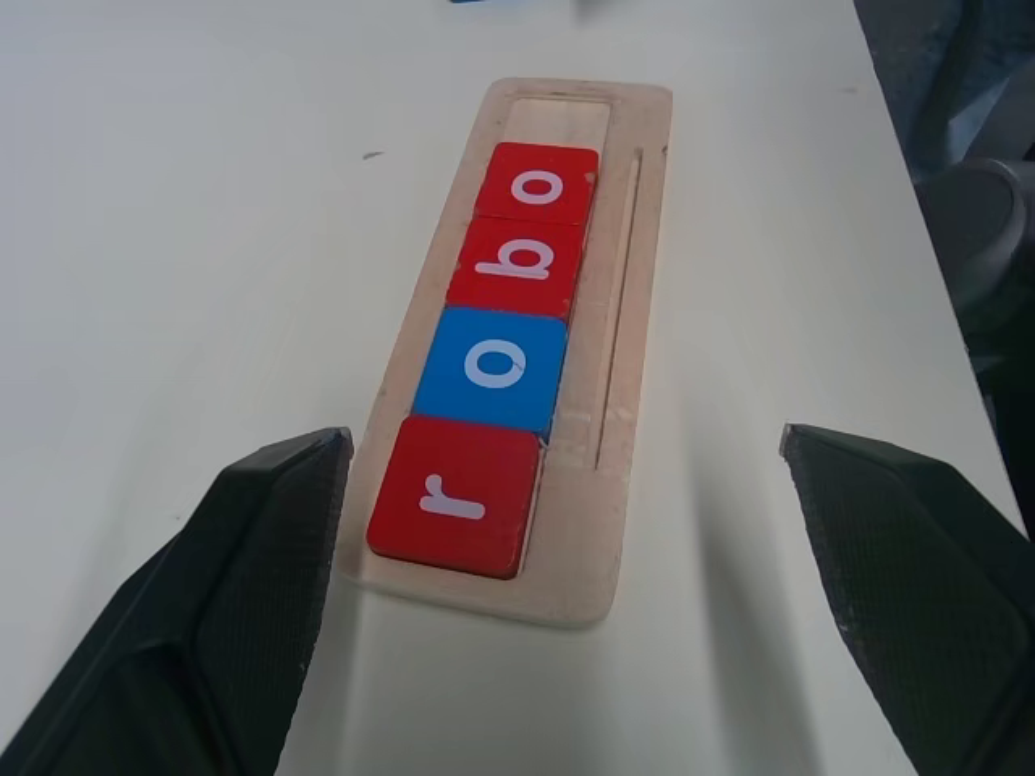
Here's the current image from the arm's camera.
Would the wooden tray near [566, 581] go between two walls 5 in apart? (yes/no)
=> Yes
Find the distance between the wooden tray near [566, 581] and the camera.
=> About 4.8 in
